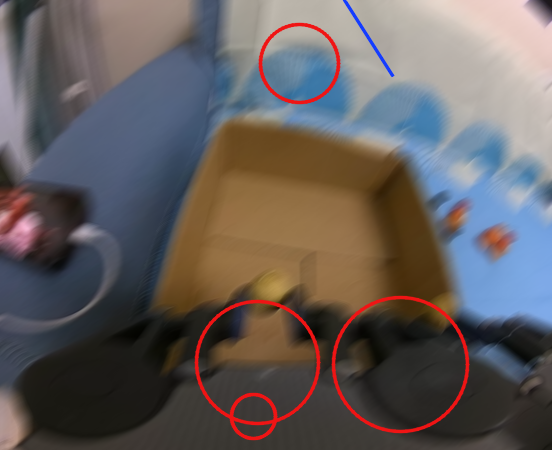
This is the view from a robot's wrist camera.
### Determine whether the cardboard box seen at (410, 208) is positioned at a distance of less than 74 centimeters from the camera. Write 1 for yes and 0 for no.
1

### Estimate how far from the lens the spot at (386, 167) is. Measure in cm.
35.5

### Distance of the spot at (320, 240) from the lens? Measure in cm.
35.0

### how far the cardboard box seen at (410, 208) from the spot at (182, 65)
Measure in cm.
48.5

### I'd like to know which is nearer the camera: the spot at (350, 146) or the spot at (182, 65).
spot at (350, 146)

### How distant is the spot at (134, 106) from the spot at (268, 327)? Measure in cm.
34.2

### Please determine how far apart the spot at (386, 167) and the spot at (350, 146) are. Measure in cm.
6.9

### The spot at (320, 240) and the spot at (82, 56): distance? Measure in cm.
85.3

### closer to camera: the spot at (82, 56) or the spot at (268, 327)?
spot at (268, 327)

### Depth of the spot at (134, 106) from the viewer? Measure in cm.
29.7

